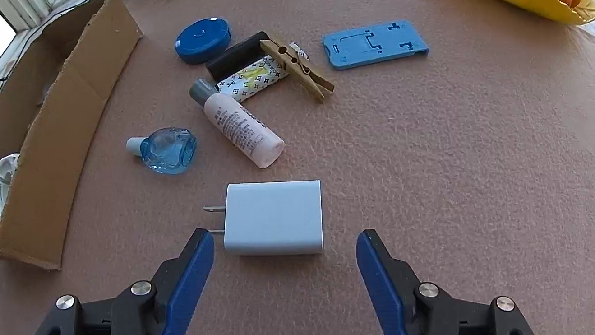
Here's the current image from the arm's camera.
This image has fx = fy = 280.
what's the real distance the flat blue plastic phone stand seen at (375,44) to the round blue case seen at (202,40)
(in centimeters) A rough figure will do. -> 14
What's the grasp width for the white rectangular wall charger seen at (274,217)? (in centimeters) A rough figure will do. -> 5
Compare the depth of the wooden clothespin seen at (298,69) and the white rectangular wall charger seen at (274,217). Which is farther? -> wooden clothespin
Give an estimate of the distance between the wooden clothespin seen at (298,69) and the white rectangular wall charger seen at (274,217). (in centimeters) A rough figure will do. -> 10
